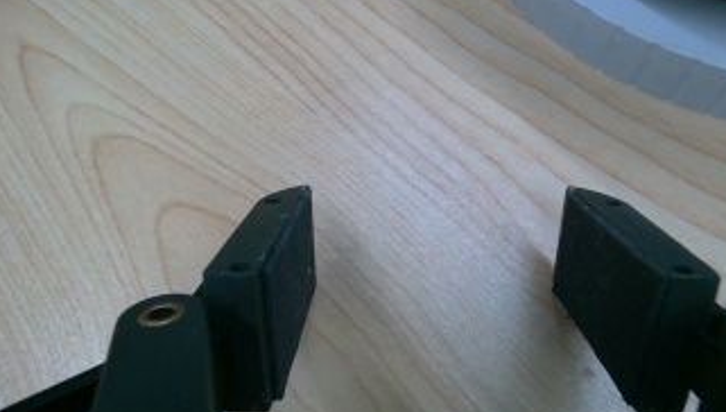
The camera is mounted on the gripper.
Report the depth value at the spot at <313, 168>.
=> ~4.8 inches
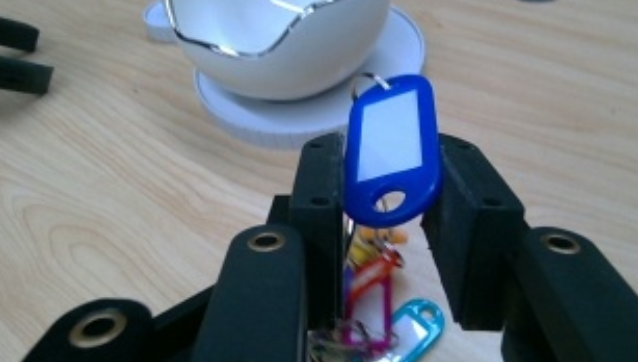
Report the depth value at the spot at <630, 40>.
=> ~12.2 inches
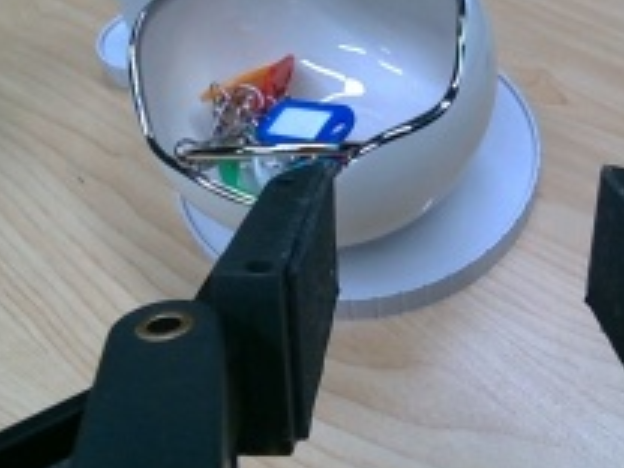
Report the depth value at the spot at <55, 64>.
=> ~15.3 inches
